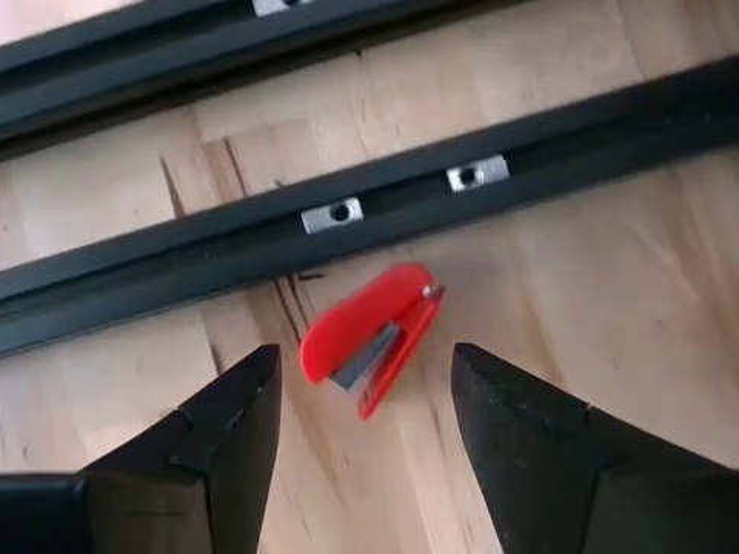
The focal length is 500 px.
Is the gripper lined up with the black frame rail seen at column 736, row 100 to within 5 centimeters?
no
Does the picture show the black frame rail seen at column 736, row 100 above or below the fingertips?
above
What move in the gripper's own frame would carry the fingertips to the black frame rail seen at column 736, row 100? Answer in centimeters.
right by 8.8, up by 5.4, forward by 3.0
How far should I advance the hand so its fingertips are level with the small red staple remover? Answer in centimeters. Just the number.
1.4
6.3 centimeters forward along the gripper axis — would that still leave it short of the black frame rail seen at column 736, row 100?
no
